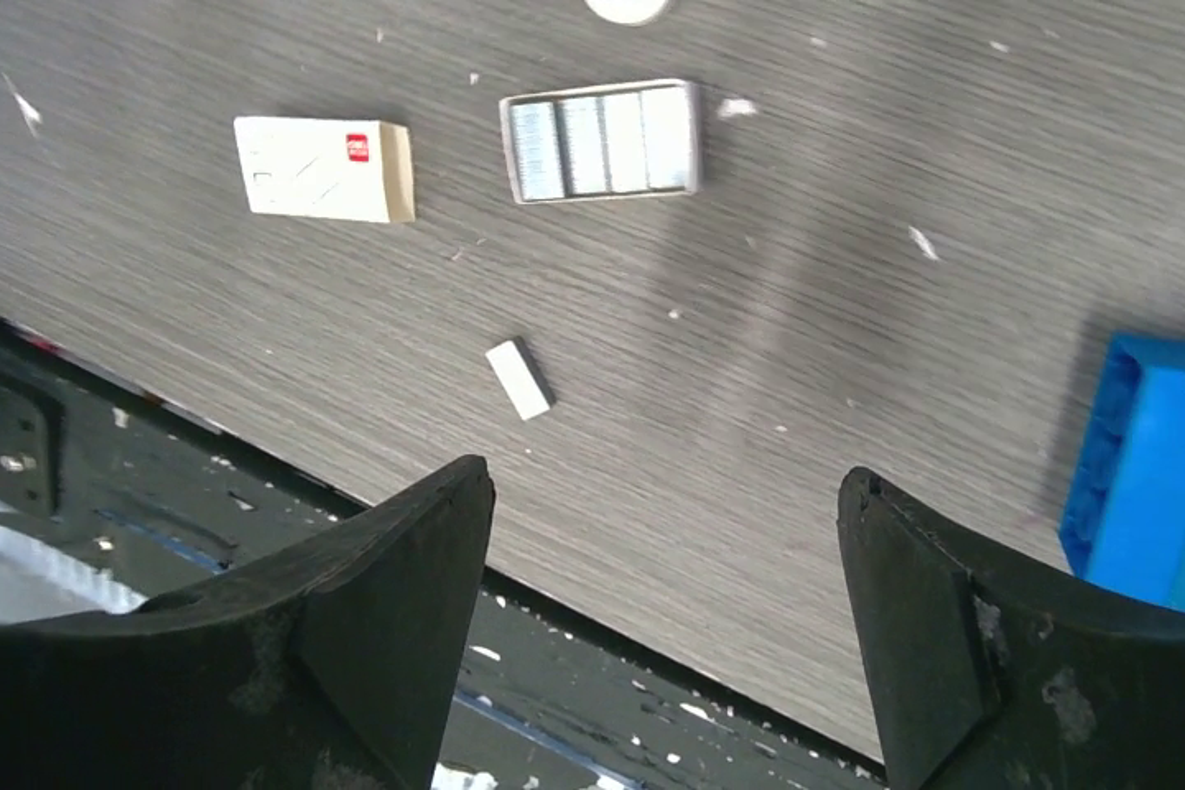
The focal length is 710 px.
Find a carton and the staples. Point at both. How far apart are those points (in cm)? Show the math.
Carton: pixel (325, 168), depth ≈ 22.6 cm
Staples: pixel (519, 377), depth ≈ 24.4 cm
Difference in the image plane ≈ 8.8 cm
Depth difference = 24.4 - 22.6 = 1.8 cm
Total distance = √(difference in the image plane² + depth difference²) = √(8.8² + 1.8²) = 9.0 cm
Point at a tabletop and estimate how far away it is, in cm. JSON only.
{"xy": [894, 329], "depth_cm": 20.7}
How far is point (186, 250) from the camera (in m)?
0.276
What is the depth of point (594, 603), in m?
0.275
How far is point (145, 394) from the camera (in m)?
0.318
